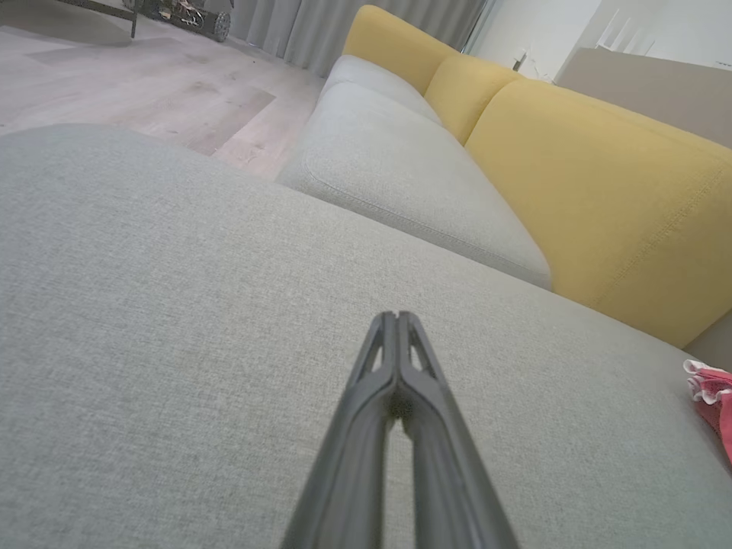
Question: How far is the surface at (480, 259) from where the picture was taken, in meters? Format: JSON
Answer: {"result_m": 0.667}

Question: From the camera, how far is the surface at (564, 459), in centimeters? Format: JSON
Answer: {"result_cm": 24.7}

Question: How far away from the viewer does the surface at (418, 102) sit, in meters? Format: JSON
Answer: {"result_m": 1.870}

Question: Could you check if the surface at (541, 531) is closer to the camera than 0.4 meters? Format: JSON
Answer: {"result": true}

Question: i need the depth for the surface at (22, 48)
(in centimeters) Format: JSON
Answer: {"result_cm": 134.6}

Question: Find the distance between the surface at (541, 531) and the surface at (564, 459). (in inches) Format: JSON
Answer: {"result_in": 2.5}

